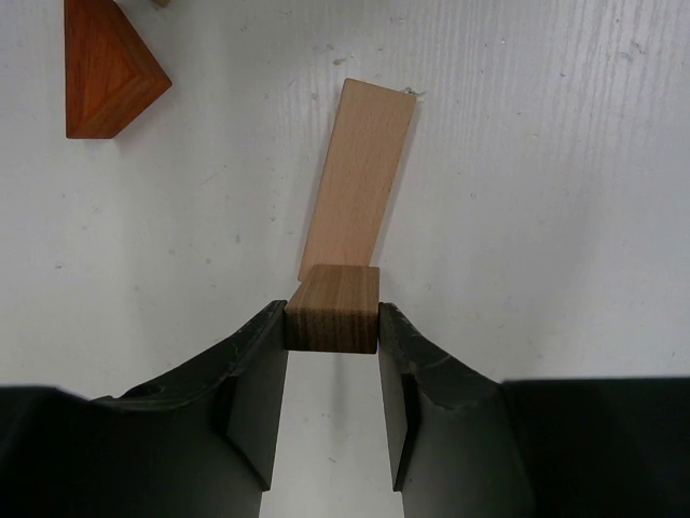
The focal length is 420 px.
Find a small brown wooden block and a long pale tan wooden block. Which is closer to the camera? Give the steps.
Small brown wooden block: pixel (331, 312), depth ≈ 13.6 cm
Long pale tan wooden block: pixel (374, 113), depth ≈ 16.8 cm
Comparison: 13.6 < 16.8
Answer: small brown wooden block
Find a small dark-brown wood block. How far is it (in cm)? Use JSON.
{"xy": [115, 78], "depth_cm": 16.2}
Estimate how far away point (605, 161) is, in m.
0.175
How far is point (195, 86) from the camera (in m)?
0.187
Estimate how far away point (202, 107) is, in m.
0.190
